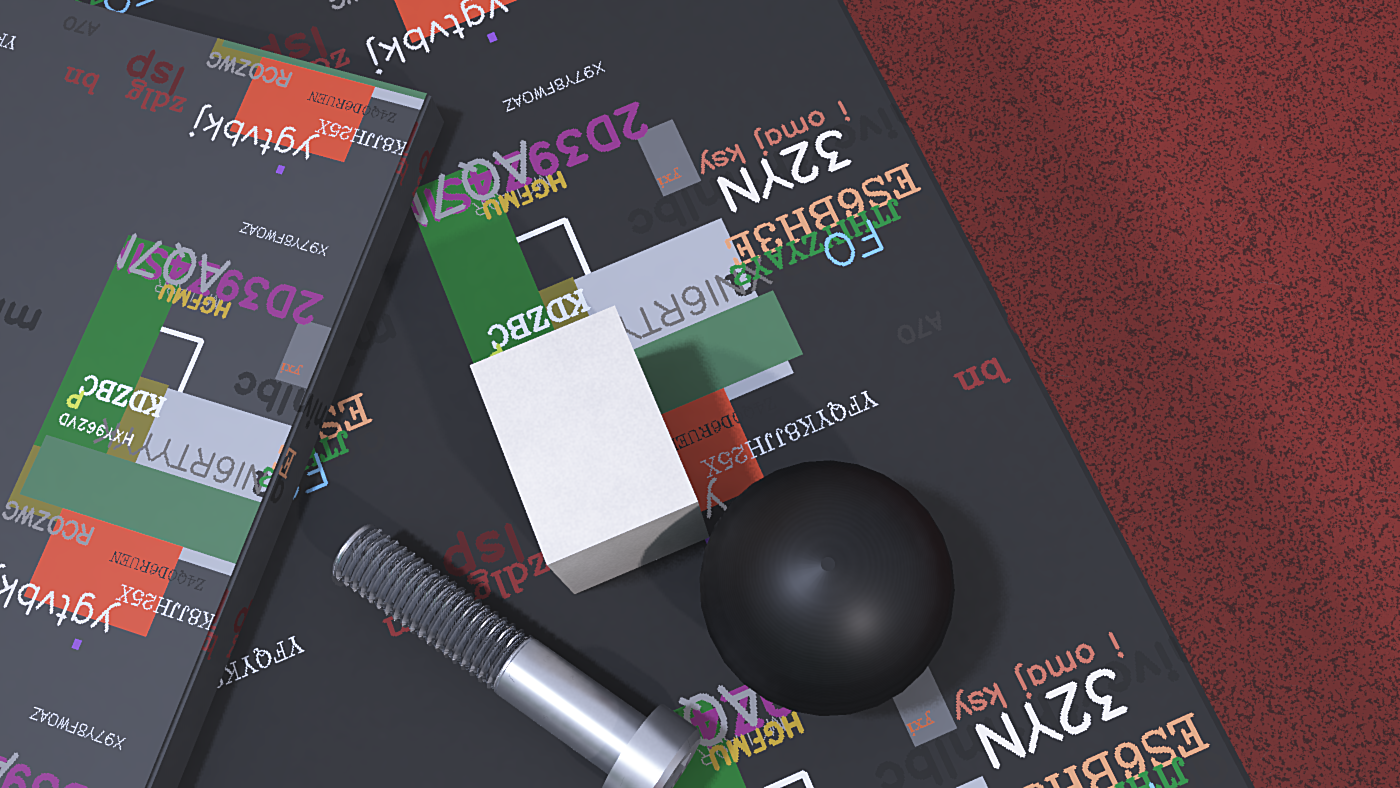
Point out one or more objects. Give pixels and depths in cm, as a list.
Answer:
- block (589, 451): 33.2 cm

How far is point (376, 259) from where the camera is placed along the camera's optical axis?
38.5 centimetres

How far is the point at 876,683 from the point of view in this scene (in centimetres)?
31.2

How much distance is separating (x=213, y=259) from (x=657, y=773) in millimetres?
174

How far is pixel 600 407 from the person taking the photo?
33.5 centimetres

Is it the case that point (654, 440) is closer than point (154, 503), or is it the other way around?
point (654, 440)

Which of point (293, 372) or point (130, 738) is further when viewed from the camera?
point (293, 372)

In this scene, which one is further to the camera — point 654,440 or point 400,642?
point 400,642

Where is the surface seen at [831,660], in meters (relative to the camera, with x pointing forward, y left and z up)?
(0.307, -0.027, -0.055)

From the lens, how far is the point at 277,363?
371mm

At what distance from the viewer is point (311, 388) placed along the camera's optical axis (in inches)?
14.53

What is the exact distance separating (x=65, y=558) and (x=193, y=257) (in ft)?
0.267

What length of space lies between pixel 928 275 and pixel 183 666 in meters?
0.207

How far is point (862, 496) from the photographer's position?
315 millimetres

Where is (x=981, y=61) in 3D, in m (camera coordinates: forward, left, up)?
(1.174, -0.223, 0.264)

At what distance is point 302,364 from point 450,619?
0.077m

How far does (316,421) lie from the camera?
0.377 m

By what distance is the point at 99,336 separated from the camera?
1.233 feet
